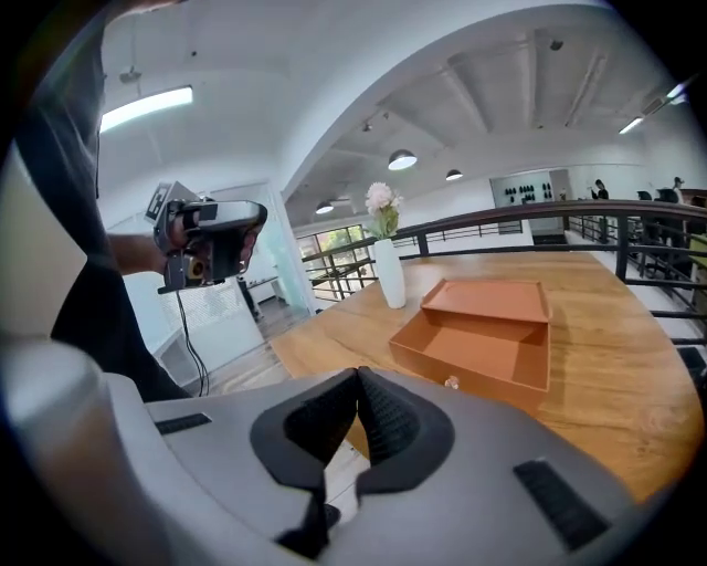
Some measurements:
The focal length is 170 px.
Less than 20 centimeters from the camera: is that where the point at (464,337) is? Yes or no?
No.
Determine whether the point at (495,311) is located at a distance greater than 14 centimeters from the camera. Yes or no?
Yes.
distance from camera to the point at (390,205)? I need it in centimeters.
41.5 centimeters.
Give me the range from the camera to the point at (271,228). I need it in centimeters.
282.9 centimeters.
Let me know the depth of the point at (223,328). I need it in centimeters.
213.7 centimeters.
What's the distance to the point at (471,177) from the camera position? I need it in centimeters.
400.0 centimeters.
